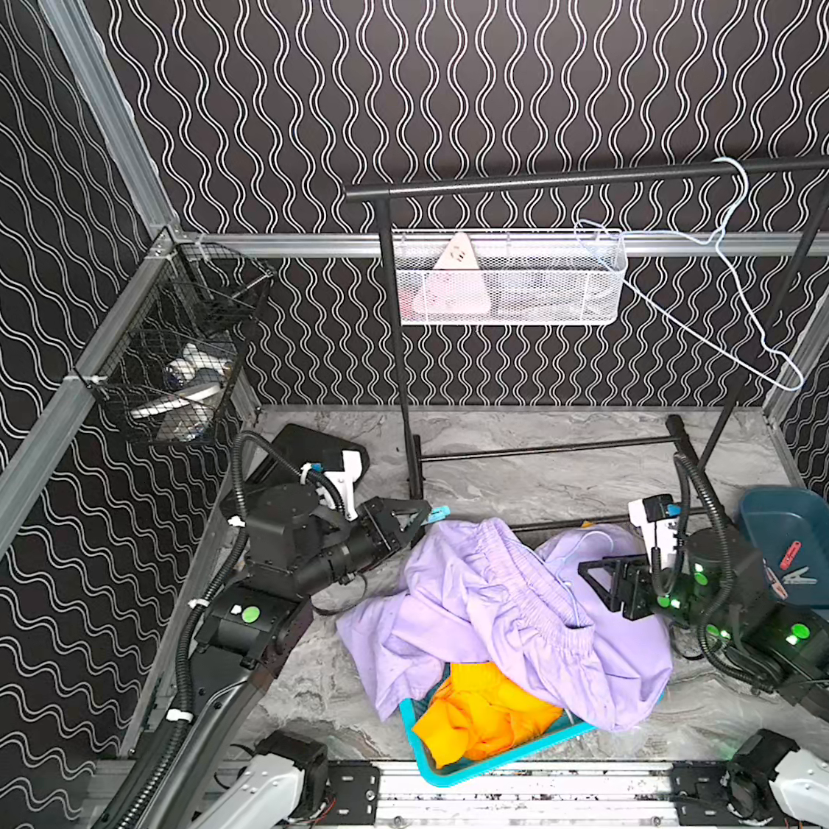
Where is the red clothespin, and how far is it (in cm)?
(794, 548), 97.7 cm
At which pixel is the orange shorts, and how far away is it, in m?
(477, 711), 0.785 m
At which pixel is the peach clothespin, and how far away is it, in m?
(777, 586), 0.943 m
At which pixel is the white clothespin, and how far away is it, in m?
(796, 577), 0.959 m
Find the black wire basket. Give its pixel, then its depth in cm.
(163, 368), 85.6 cm
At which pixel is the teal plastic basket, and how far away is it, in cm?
(568, 733), 73.0 cm
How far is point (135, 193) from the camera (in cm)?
86.8
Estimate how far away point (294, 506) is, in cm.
52.7
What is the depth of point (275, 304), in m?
1.069
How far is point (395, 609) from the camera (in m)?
0.817
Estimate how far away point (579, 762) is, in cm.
79.4
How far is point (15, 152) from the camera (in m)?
0.640
